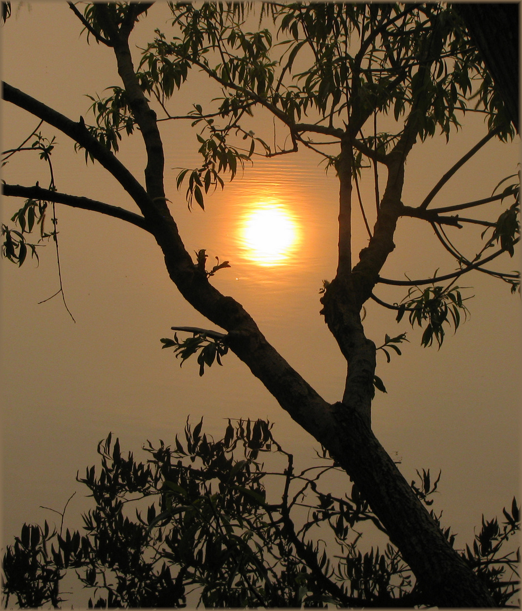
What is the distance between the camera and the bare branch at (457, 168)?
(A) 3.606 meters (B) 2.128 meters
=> A
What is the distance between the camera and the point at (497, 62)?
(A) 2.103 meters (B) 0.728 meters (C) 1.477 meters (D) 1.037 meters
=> A
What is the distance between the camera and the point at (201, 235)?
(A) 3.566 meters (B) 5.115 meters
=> B
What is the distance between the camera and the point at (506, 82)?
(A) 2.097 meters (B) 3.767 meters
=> A
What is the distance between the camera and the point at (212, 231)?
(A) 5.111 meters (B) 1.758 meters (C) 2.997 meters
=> A
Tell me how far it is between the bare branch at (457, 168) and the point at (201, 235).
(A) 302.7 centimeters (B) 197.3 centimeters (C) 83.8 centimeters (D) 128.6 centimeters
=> B
